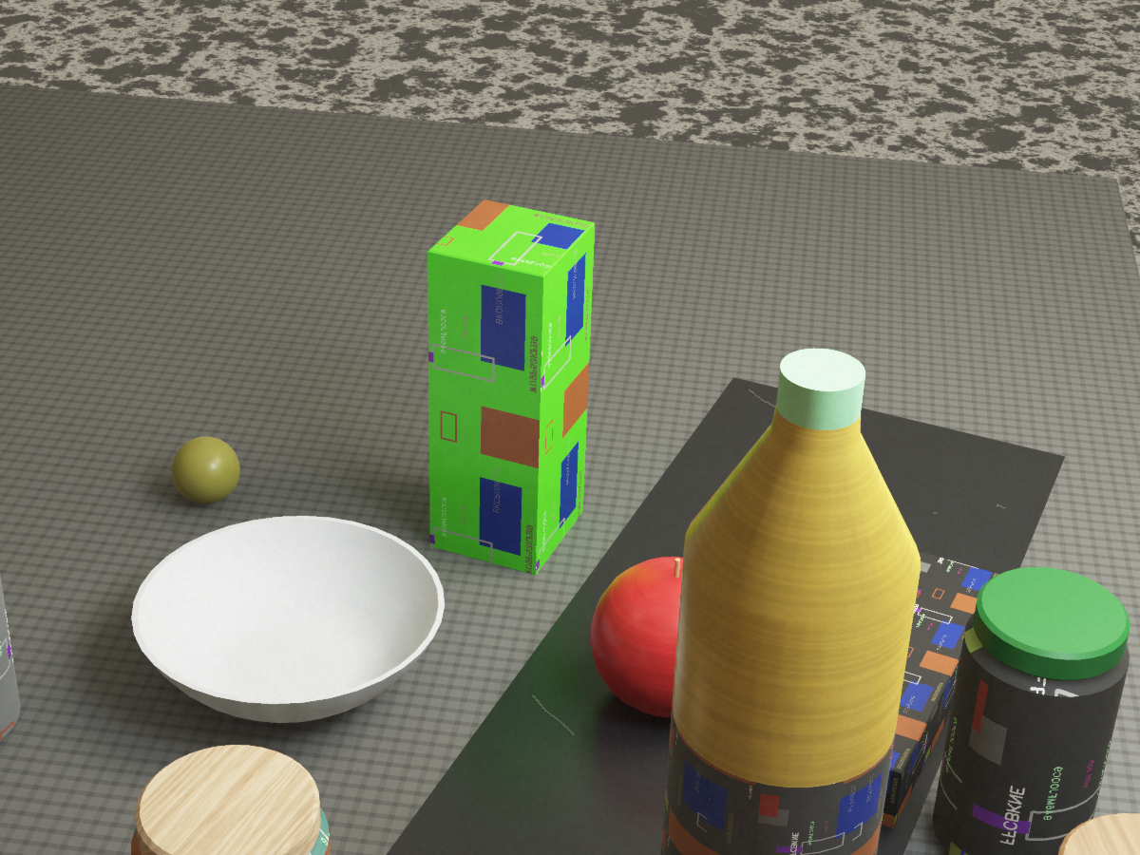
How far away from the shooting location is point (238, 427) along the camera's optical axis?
1231 millimetres

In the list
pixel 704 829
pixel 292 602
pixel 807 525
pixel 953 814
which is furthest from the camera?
pixel 292 602

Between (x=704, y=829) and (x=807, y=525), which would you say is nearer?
(x=807, y=525)

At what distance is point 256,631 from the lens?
1.049m

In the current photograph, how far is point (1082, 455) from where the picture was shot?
48.53 inches

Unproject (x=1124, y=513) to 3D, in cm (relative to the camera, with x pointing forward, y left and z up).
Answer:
(117.8, -33.4, -5.2)

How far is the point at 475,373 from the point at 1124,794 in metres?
0.396

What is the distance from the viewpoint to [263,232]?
1.464m

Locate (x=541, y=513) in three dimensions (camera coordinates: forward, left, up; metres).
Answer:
(1.089, 0.016, -0.048)

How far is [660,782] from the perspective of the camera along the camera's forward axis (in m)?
0.962

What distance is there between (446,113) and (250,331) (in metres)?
2.077

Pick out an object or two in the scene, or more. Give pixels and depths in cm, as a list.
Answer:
- box (508, 383): 104.7 cm
- bowl (288, 617): 106.0 cm

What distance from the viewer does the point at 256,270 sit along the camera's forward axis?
55.56 inches

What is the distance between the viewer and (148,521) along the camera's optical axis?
1.140m

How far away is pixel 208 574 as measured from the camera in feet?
3.451

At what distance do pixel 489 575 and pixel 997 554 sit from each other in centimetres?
29.5

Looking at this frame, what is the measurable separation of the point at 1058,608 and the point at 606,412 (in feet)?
1.468
